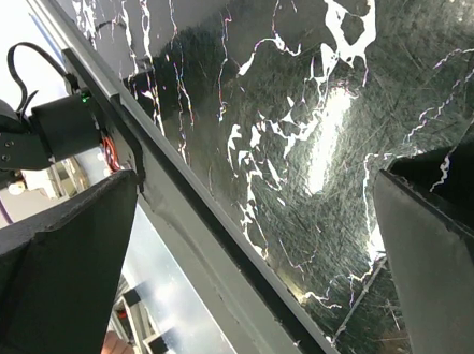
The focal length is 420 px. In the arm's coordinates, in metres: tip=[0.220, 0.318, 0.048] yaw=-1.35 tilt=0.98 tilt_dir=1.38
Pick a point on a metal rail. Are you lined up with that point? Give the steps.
Metal rail: at (190, 227)
Spot straight below the gripper: (330, 144)
Gap right in the picture ≈ -0.148 m
Gap up in the picture ≈ -0.163 m
Picture right, in the arm's axes = (cos(yaw), sin(yaw)) = (cos(-1.35), sin(-1.35)) = (0.219, -0.976)
Picture up, in the arm's axes = (-sin(yaw), cos(yaw)) = (0.976, 0.219)
Move = gap right × picture right + gap up × picture up = -0.148 × (0.219, -0.976) + (-0.163) × (0.976, 0.219) = (-0.192, 0.109) m
Target = tip + move = (0.220, 0.318) + (-0.192, 0.109) = (0.028, 0.427) m
Length of the move = √((-0.192)² + 0.109²) = 0.221 m
Lined up (within 0.02 m)? 0.221 ≥ 0.02, so no
